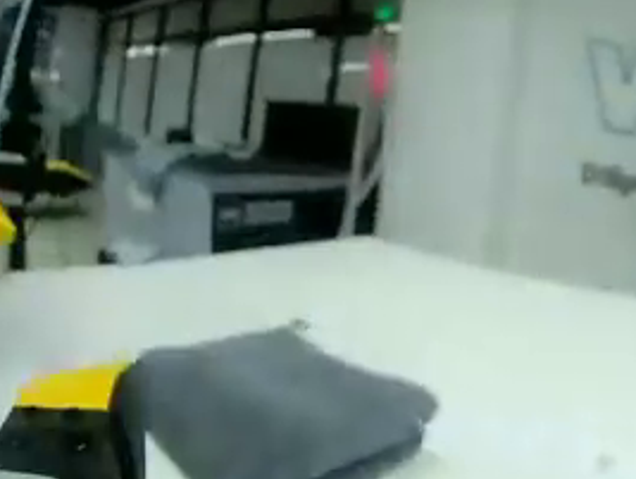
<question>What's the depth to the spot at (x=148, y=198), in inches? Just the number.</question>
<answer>97.0</answer>
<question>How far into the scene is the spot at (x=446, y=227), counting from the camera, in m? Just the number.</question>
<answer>2.801</answer>
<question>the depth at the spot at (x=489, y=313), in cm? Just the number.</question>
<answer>72.5</answer>
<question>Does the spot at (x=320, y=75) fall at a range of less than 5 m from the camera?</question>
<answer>yes</answer>
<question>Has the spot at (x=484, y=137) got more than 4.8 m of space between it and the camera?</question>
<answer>no</answer>
